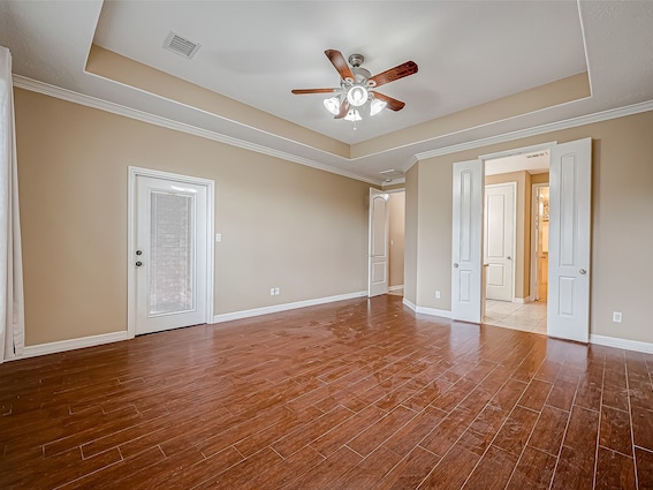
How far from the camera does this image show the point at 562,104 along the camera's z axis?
3.33 meters

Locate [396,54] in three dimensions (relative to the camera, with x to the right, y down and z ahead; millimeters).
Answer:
(678, -1826, 2950)

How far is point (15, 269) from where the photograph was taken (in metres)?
2.49

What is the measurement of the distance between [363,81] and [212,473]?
316cm

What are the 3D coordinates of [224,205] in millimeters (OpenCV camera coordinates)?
(-1521, -586, 4626)

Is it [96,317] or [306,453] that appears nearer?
[306,453]

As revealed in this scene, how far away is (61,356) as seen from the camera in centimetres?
318

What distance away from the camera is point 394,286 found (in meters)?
8.00

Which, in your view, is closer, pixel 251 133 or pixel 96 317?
pixel 96 317

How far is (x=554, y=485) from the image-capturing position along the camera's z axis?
60.1 inches

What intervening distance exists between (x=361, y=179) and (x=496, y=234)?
329 cm

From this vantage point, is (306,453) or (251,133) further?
(251,133)

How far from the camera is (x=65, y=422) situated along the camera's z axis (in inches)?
81.2

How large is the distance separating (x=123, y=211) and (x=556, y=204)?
5354 millimetres

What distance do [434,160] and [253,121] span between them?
292 cm

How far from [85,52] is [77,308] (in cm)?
255

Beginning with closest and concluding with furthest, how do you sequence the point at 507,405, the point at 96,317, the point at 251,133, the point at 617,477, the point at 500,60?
1. the point at 617,477
2. the point at 507,405
3. the point at 500,60
4. the point at 96,317
5. the point at 251,133

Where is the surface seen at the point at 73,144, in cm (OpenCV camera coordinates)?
(-275, -109, 341)

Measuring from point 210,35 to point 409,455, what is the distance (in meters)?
3.56

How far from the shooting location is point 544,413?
7.11 ft

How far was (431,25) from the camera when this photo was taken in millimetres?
2568

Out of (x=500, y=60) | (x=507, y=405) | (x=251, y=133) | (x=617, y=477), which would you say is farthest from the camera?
(x=251, y=133)

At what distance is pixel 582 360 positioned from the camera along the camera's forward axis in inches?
124
